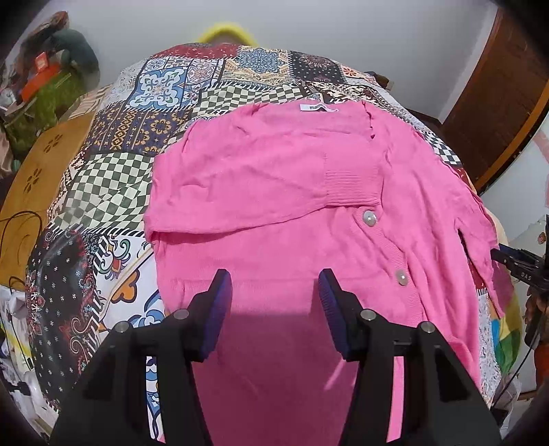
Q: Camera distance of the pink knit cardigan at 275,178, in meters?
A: 0.175 m or so.
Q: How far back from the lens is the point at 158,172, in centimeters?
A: Its depth is about 20.2 cm.
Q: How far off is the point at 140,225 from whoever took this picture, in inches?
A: Roughly 7.3 in.
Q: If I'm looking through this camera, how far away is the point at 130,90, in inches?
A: Estimated at 13.0 in.
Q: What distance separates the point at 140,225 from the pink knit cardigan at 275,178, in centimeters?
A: Somewhere around 14.5 cm.
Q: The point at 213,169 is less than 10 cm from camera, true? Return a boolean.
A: False
